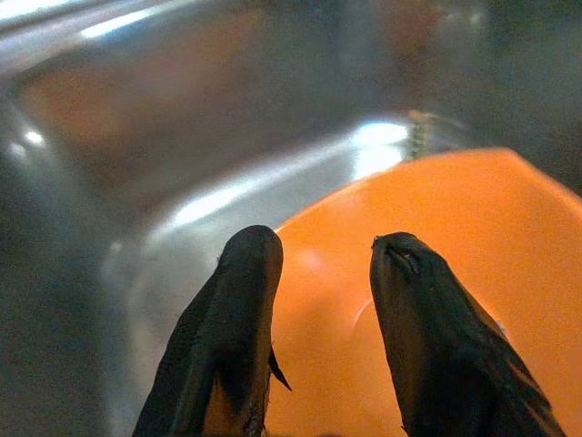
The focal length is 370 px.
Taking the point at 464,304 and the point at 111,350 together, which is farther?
the point at 111,350

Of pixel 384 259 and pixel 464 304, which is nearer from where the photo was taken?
pixel 464 304

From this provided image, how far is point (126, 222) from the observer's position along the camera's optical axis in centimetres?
25.7

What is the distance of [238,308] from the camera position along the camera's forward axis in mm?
66

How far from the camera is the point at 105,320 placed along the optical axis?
0.756 feet

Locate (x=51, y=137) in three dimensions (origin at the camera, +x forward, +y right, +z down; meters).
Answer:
(0.204, -0.135, -0.046)

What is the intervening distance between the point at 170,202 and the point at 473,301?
9.68 inches

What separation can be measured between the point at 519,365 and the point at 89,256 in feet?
0.79

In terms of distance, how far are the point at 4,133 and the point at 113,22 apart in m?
0.09

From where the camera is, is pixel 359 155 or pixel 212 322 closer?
pixel 212 322

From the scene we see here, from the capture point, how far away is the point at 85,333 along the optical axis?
0.693ft

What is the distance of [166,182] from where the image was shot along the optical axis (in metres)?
0.27

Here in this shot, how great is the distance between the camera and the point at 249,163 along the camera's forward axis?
29.8 centimetres

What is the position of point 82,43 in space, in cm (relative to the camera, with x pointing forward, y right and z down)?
(20.6, -11.9, -9.9)

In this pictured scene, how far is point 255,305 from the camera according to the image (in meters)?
0.07

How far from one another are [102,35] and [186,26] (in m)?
0.05

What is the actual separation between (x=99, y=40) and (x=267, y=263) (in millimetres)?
198

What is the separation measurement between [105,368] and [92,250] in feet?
0.24

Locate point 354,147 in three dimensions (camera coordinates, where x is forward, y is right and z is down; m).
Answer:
(0.320, 0.052, -0.062)

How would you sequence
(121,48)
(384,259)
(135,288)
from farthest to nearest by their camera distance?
(135,288) > (121,48) > (384,259)

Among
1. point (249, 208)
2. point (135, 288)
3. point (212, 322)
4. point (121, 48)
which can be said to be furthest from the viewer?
point (249, 208)

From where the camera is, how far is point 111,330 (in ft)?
0.76

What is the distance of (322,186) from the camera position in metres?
0.31
